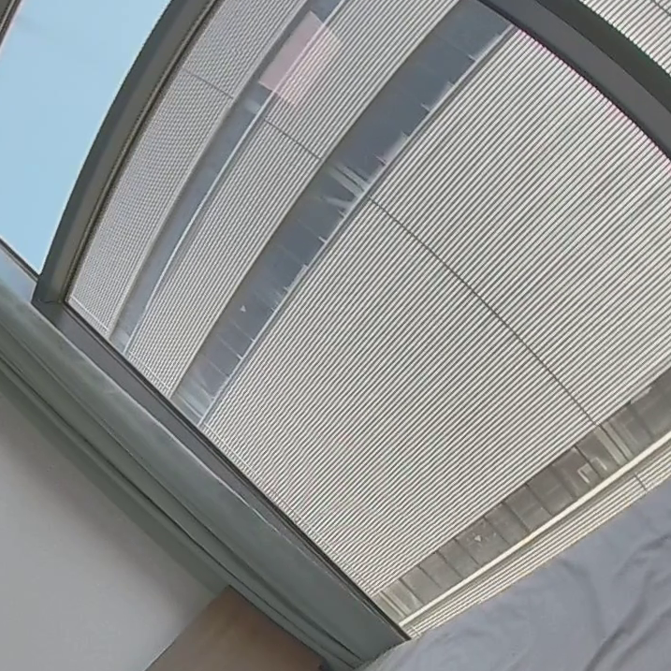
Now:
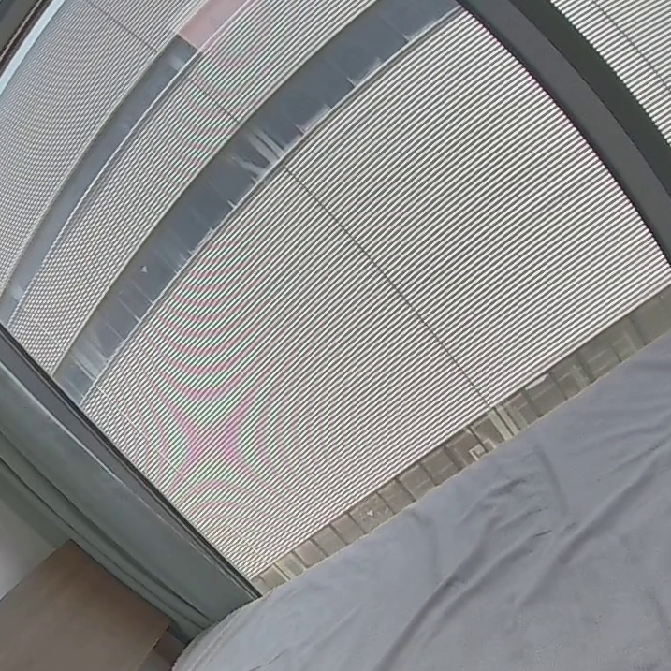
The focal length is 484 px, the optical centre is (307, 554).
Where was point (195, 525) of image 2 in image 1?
[346, 570]
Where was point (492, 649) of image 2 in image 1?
out of view
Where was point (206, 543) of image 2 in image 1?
[357, 587]
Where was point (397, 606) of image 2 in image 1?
[564, 654]
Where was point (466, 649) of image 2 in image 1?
out of view
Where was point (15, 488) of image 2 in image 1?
[175, 539]
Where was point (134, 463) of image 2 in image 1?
[288, 514]
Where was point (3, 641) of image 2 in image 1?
out of view
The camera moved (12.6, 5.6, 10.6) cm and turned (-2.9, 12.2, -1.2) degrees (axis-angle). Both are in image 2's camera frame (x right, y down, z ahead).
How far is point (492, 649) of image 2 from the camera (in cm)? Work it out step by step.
Match in image 1: out of view, so can't triangulate
Depth by eye: about 50.3 cm
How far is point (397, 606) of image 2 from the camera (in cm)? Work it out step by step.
Match in image 1: (564, 654)
Lens distortion: too large to triangulate
Depth by eye: about 73.4 cm
